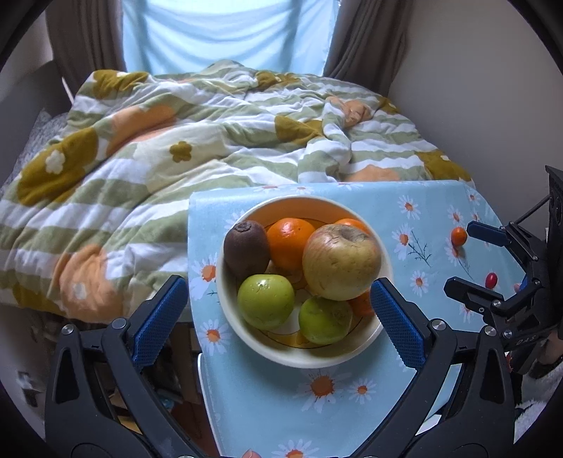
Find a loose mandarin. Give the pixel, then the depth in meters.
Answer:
[458,235], 0.299 meters

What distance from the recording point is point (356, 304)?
20.8cm

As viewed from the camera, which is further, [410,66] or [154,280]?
[410,66]

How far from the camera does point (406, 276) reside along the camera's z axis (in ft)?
0.879

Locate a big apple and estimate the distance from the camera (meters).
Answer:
(341,261), 0.157 meters

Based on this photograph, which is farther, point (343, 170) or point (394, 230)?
point (343, 170)

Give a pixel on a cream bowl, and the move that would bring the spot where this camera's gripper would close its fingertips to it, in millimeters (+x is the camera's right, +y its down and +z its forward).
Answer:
(299, 356), offset (19, 102, 48)

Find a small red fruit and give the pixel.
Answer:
[491, 280]

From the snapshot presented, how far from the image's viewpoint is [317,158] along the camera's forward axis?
52.9 centimetres

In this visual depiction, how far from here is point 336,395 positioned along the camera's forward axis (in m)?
0.174

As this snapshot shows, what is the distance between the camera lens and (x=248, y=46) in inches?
40.68

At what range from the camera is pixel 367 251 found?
161mm

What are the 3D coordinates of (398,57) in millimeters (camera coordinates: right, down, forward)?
(758, -1017, 959)

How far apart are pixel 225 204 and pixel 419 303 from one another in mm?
315

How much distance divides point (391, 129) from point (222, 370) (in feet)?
3.399

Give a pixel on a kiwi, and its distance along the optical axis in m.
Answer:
(246, 248), 0.200 m

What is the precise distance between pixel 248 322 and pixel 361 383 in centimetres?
15.7

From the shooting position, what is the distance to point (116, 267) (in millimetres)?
376

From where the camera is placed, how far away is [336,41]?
3.240 feet

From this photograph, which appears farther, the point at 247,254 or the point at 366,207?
the point at 366,207

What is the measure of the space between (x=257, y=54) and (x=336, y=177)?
1100mm

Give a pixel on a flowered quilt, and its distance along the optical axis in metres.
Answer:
(176,152), 0.541 metres

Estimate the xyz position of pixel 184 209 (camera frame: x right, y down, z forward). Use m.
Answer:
(-0.202, -0.013, 0.430)
